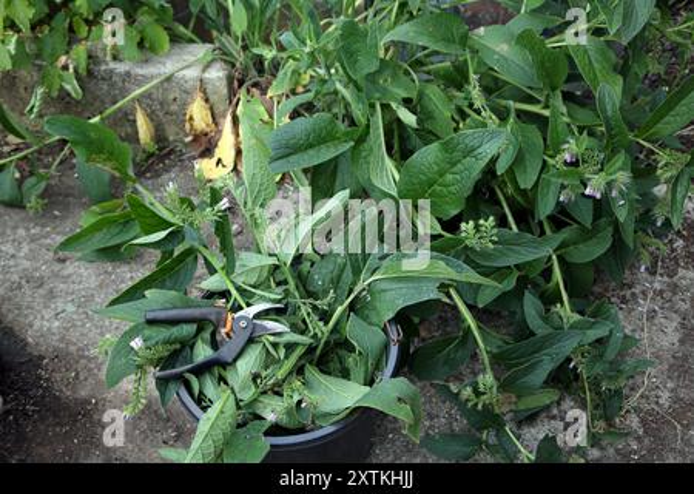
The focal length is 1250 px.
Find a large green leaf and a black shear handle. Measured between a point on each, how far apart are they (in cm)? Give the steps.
Large green leaf: pixel (427, 270), depth ≈ 162.9 cm
Black shear handle: pixel (185, 315), depth ≈ 166.8 cm
Gap across the image ≈ 32.7 cm
Depth gap = 166.8 - 162.9 = 3.9 cm
Straight-line distance = sqrt(gap across the image^2 + depth gap^2) = sqrt(32.7^2 + 3.9^2) = 32.9 cm
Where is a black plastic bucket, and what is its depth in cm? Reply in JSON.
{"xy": [330, 436], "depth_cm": 168.6}
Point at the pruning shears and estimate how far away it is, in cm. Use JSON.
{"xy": [227, 328], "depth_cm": 168.1}
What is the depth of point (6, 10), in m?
2.185
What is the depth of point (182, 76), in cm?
228.3
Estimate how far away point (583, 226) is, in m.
1.884
